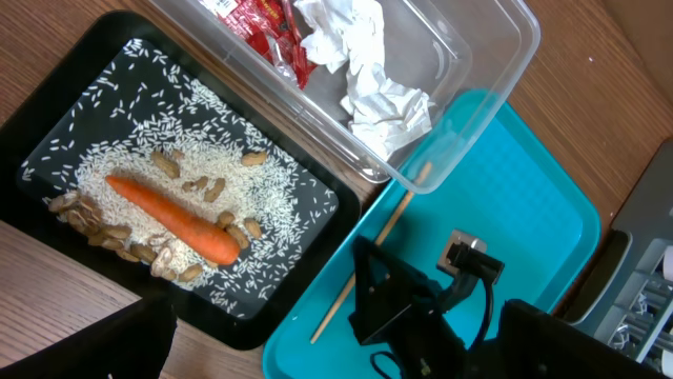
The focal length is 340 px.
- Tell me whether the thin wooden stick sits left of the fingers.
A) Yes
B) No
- B
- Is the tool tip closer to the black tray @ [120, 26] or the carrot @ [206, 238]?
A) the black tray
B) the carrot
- B
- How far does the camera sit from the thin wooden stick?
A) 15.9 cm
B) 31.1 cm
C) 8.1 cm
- B
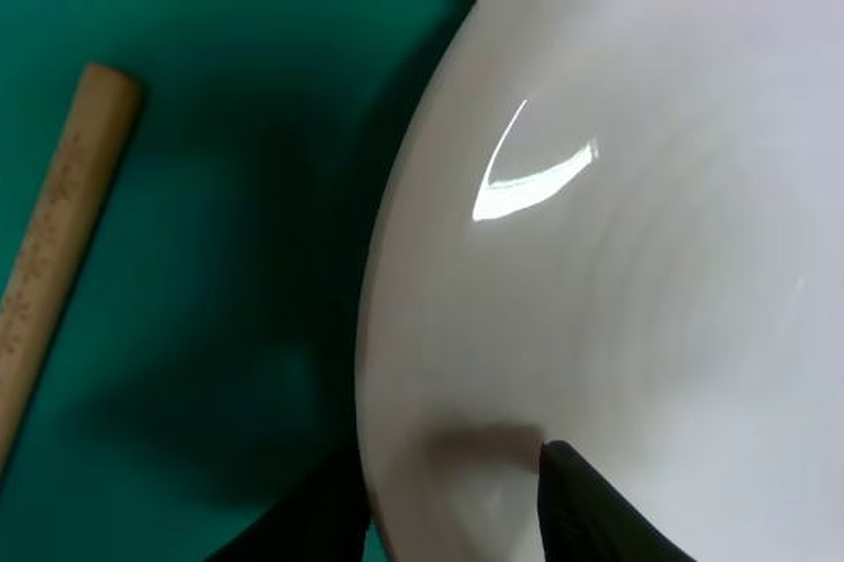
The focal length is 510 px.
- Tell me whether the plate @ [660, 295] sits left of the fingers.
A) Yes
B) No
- B
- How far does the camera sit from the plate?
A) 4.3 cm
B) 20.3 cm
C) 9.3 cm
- C
